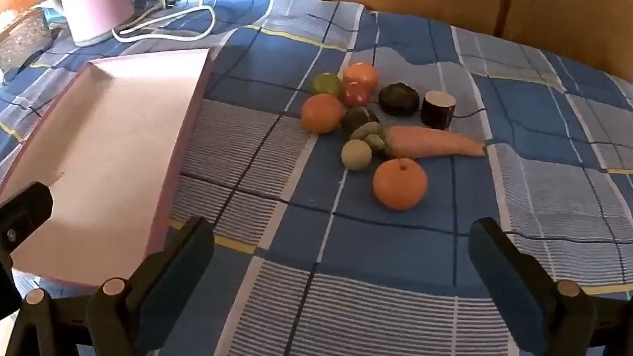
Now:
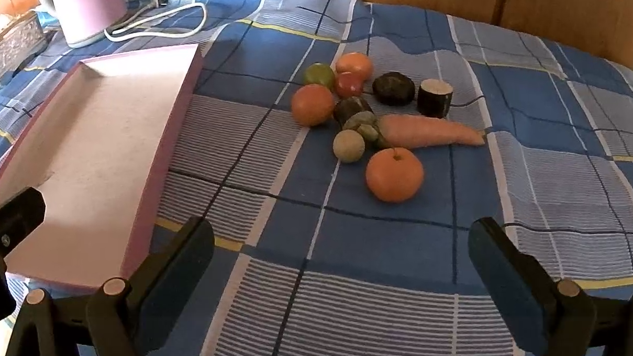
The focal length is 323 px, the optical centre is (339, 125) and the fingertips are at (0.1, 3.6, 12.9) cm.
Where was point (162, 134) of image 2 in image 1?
[176, 138]
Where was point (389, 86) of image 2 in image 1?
[395, 96]
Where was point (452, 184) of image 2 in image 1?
[453, 192]
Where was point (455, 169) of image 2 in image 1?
[456, 179]
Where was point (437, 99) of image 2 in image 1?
[441, 111]
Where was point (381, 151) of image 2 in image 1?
[387, 161]
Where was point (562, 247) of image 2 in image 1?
[555, 255]
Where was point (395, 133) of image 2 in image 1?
[400, 143]
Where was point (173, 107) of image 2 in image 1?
[186, 112]
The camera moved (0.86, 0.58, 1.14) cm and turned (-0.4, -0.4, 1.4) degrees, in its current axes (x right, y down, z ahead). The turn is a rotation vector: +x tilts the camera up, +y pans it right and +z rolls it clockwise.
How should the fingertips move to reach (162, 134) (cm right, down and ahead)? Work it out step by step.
Match in image 1: (176, 138)
Lens distortion: too large to triangulate
Depth: about 23.1 cm
Right of the camera: about -14.2 cm
Down from the camera: about 0.7 cm
Offset = (right, down, depth) - fingertips = (-14.2, 0.7, 23.1) - (0.1, 3.6, 12.9) = (-14.3, -2.9, 10.2) cm
Is that point where the fingertips would close? no
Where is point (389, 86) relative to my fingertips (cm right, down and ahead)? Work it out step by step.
Match in image 1: (395, 96)
Lens distortion: small
Without the rotation = (395, 96) rotated by (0.4, 0.4, -1.4) degrees = (397, 92)
Shift in x = 397 - 389 = 8 px, too small to triangulate
Depth: about 31.4 cm
Right of the camera = (x - centre x) * depth / focal length = (389 - 339) * 31.4 / 323 = 4.9 cm
Down from the camera = (y - centre y) * depth / focal length = (86 - 125) * 31.4 / 323 = -3.8 cm
Offset = (right, down, depth) - fingertips = (4.9, -3.8, 31.4) - (0.1, 3.6, 12.9) = (4.8, -7.4, 18.5) cm
Is that point where the fingertips would close? no
